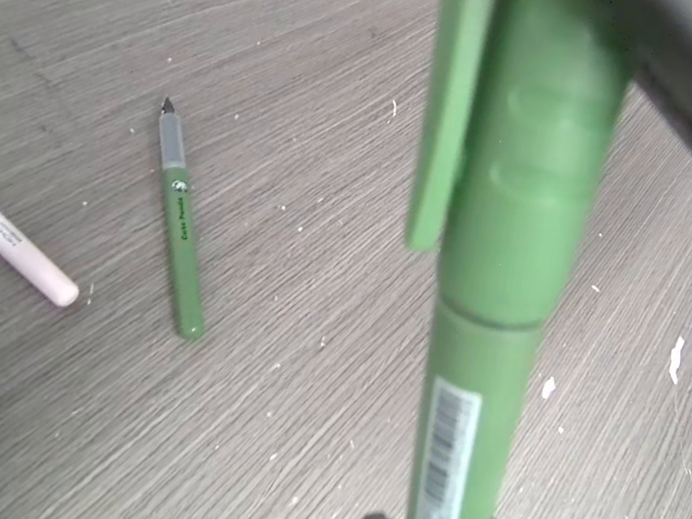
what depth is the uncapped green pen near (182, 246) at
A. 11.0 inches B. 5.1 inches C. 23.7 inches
A
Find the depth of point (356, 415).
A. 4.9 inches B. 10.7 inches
B
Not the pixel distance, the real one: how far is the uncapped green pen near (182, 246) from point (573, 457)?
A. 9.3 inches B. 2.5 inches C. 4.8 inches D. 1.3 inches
A
